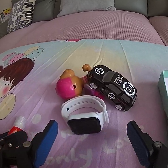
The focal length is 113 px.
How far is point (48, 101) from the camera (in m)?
0.17
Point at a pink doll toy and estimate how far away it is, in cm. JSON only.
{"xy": [67, 86], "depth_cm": 14.7}
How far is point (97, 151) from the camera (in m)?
0.12
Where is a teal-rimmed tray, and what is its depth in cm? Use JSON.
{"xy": [164, 83], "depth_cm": 12.7}
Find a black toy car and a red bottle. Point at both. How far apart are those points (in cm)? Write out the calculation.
Black toy car: pixel (113, 88), depth ≈ 13.2 cm
Red bottle: pixel (16, 126), depth ≈ 13.4 cm
Offset in the image plane ≈ 14.7 cm
Depth offset = 13.4 - 13.2 = 0.2 cm
Total distance = sqrt(offset in the image plane^2 + depth offset^2) = sqrt(14.7^2 + 0.2^2) = 14.7 cm
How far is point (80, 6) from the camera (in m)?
0.58
